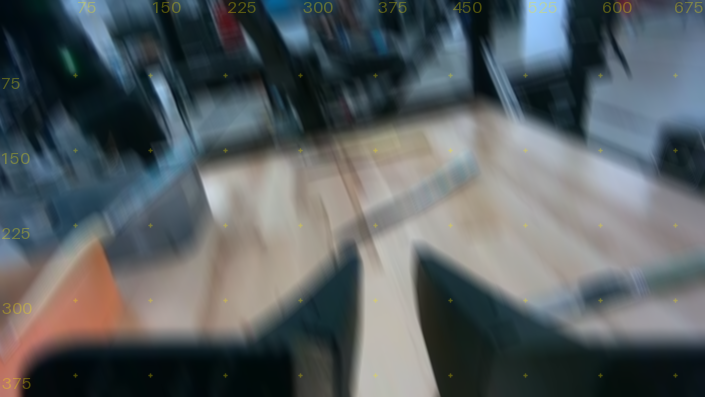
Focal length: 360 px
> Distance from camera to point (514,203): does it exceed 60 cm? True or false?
False
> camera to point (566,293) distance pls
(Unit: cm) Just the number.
27.2
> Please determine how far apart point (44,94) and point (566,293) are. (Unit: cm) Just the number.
50.8
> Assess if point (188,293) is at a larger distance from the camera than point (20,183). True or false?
False
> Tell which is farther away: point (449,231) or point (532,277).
point (449,231)
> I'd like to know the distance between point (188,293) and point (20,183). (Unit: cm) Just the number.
524.1
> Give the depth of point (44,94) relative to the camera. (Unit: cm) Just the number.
34.9
